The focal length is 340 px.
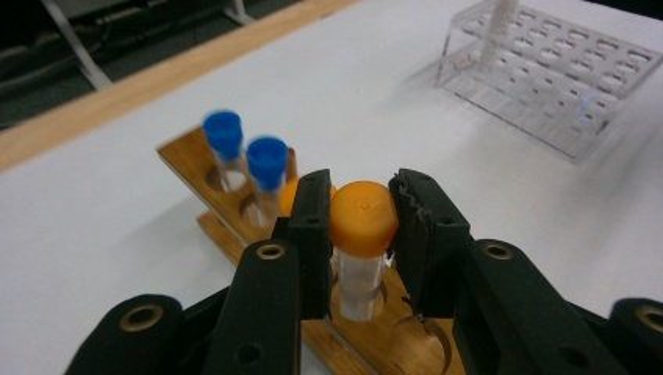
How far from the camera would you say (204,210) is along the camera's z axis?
0.266 m

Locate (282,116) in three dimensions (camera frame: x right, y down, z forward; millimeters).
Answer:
(-49, -71, 336)

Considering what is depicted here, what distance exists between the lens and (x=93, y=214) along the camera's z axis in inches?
10.45

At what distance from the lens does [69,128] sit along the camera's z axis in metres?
0.359

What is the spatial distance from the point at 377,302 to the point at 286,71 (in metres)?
0.318

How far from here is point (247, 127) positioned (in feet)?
1.074

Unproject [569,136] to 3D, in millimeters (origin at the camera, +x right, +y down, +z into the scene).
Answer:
(200, -43, 283)

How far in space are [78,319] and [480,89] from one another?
0.373 meters

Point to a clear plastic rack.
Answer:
(549, 74)

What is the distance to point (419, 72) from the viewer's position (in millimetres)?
379

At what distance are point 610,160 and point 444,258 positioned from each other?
1.032 ft

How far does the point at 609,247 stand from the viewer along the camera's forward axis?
23.9 cm

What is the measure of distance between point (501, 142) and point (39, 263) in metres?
0.379

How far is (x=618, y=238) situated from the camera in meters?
0.243

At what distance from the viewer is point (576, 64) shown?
0.873 feet

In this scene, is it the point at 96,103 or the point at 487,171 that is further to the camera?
the point at 96,103

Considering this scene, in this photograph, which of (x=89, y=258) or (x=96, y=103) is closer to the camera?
(x=89, y=258)

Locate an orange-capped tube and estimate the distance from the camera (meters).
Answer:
[360,235], 0.086 meters

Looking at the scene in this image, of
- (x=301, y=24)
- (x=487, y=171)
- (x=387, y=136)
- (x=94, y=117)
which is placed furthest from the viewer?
(x=301, y=24)
